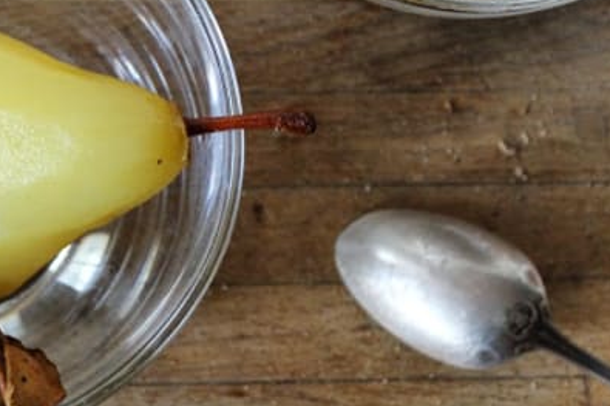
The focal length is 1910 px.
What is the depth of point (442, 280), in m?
0.50
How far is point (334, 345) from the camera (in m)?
0.51
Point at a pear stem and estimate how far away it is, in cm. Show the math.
Pixel: (254, 122)
Edge pixels: (186, 124), (314, 121)
Apparent span = √((314 − 186)² + (124 − 121)²) = 128 px
Actual span ≈ 2.9 cm
Distance = focal length × actual span ÷ apparent span = 1910 × 2.9 ÷ 128 = 43.3 cm
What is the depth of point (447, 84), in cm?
51.4
